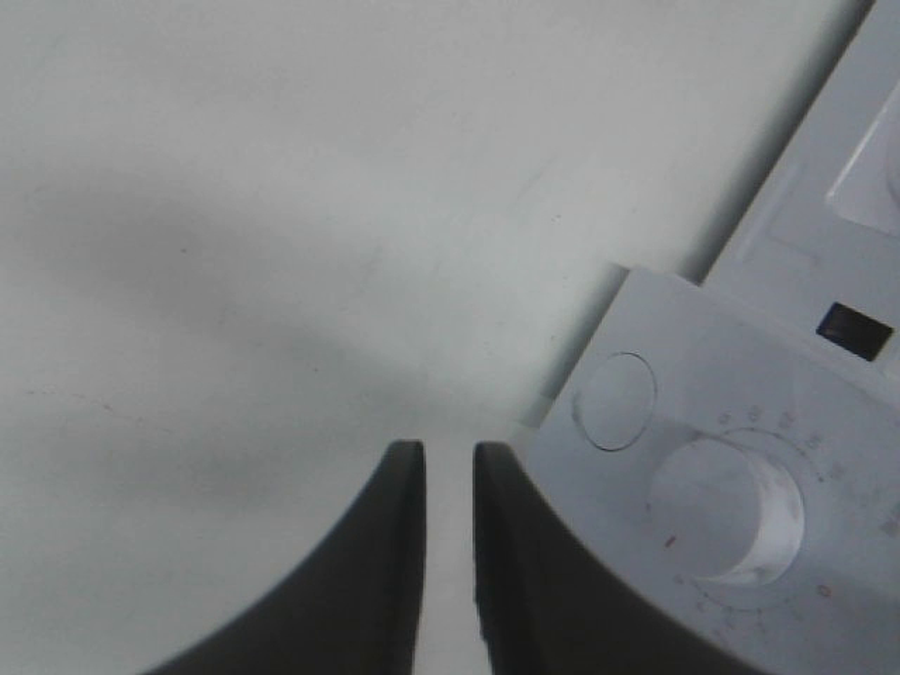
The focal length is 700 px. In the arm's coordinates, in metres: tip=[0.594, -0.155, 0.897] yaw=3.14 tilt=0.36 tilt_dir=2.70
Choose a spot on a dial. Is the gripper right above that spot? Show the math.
Dial: at (723, 513)
Spot straight below the gripper: (311, 212)
Gap right in the image ~ 0.081 m
Gap up in the image ~ -0.047 m
Image right, in the arm's axes = (cos(yaw), sin(yaw)) = (cos(3.14), sin(3.14)) = (-1.000, 0.002)
Image up, in the arm's axes = (-sin(yaw), cos(yaw)) = (-0.002, -1.000)
Move = gap right * image right + gap up * image up = 0.081 * (-1.000, 0.002) + (-0.047) * (-0.002, -1.000) = (-0.081, 0.047) m
Goal = tip + move = (0.594, -0.155) + (-0.081, 0.047) = (0.513, -0.108) m
Distance to move = sqrt((-0.081)**2 + 0.047**2) = 0.094 m
Lined up (within 0.02 m)? 0.094 >= 0.02, so no
